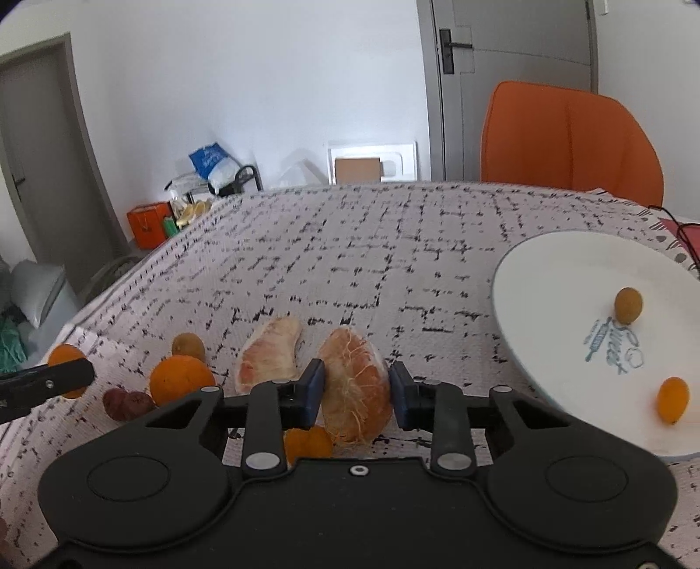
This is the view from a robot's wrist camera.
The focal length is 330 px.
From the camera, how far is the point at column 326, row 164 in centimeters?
roughly 169.7 cm
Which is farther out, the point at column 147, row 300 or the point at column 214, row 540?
the point at column 147, row 300
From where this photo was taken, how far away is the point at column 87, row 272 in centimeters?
roughly 191.1 cm
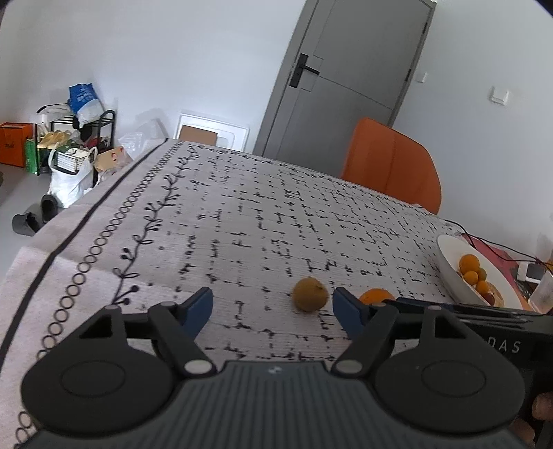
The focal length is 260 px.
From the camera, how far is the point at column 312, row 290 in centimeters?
roughly 18.7 cm
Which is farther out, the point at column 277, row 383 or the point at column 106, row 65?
the point at column 106, row 65
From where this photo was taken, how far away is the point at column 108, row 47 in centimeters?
roughly 110.1 cm
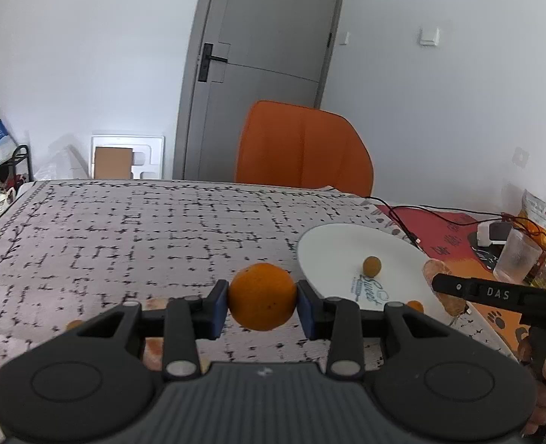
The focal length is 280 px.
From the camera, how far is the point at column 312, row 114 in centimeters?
roughly 85.3 cm
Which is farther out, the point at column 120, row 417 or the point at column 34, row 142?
the point at column 34, row 142
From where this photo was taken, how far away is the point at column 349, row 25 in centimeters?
roughly 135.6 cm
